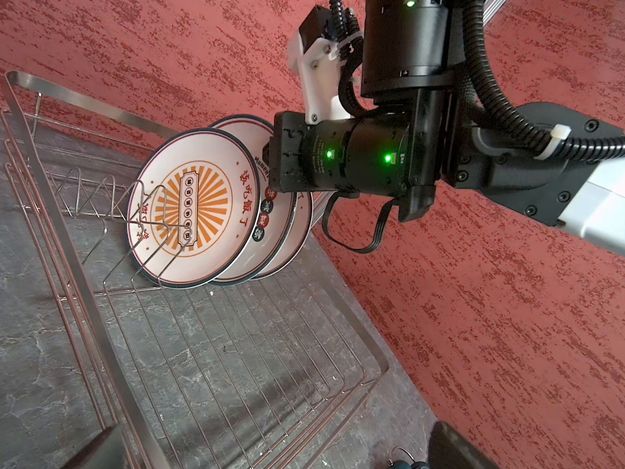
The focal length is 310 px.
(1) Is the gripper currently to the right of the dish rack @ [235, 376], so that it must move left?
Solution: Yes
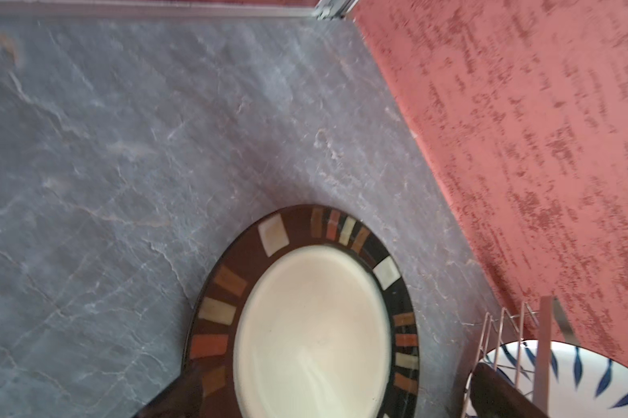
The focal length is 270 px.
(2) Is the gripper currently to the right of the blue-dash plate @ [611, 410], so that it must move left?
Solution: No
